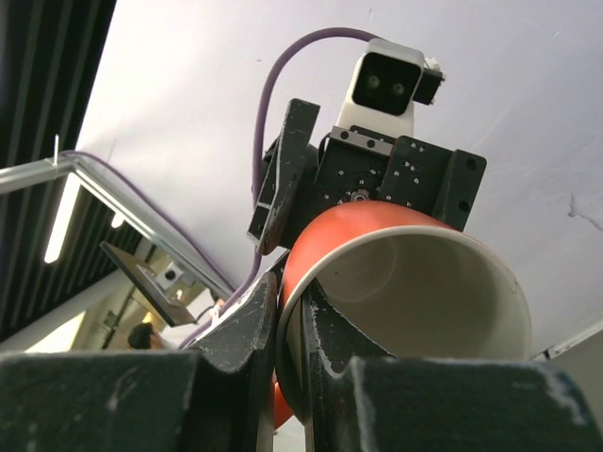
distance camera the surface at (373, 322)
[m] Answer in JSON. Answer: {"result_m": 0.17}
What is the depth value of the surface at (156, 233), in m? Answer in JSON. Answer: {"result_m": 0.80}
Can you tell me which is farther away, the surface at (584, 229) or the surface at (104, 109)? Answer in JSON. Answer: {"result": "surface at (104, 109)"}
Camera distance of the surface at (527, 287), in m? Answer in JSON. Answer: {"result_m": 0.60}
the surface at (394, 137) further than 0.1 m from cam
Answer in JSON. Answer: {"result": true}
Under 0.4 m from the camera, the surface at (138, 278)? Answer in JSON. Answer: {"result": false}
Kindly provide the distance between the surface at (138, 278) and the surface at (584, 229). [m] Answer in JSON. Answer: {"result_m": 0.75}
